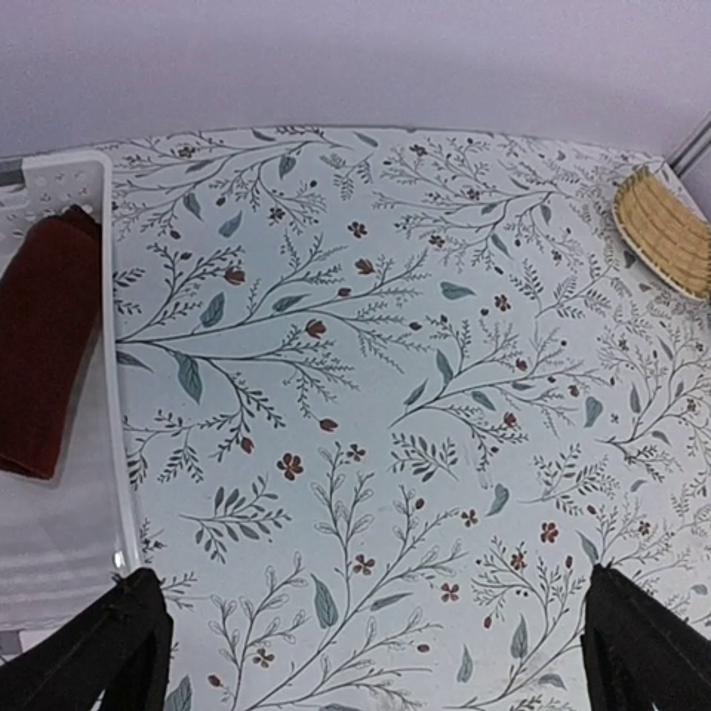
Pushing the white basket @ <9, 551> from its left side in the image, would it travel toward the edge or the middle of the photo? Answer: the middle
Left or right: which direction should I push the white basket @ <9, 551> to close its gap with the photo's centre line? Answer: right
